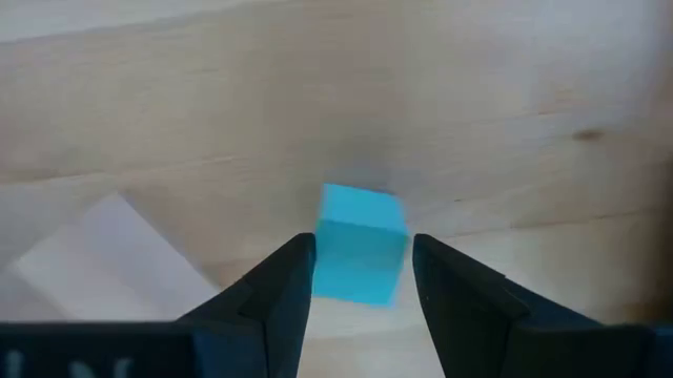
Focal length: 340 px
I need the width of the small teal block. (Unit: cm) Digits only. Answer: 2.6
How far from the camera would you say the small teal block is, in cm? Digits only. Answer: 10.0
